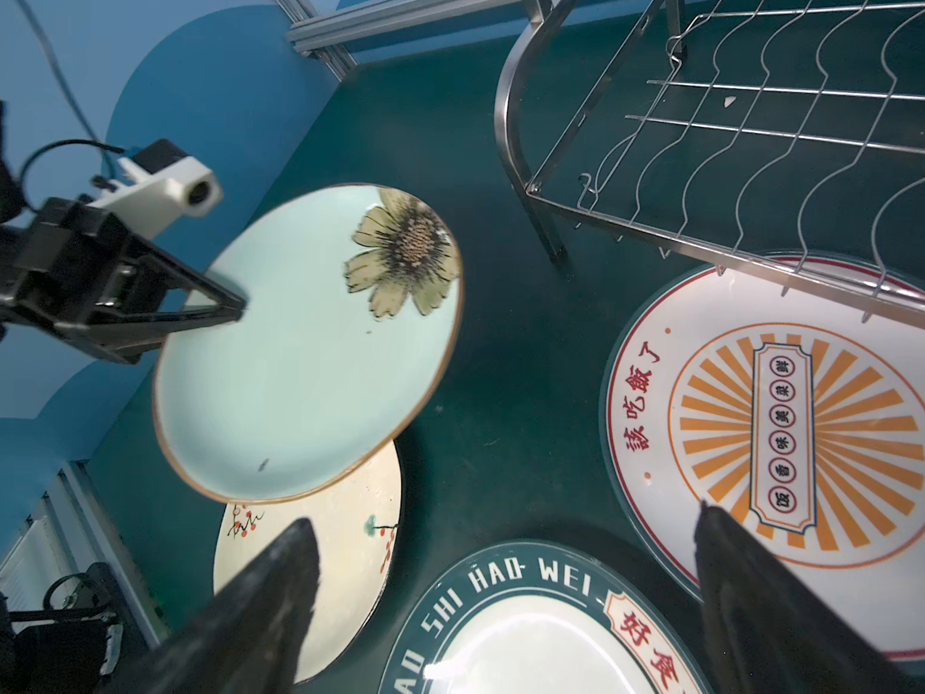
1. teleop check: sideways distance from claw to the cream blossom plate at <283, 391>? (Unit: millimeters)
129 millimeters to the left
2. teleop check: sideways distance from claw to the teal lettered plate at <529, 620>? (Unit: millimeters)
22 millimeters to the right
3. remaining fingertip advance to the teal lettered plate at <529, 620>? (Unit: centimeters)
roughly 7.2 centimeters
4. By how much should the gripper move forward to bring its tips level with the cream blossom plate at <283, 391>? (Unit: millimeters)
roughly 140 millimeters
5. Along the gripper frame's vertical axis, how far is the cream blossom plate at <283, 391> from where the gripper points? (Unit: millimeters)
70 millimeters down
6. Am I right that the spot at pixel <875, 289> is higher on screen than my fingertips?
yes
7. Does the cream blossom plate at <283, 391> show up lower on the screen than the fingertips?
no
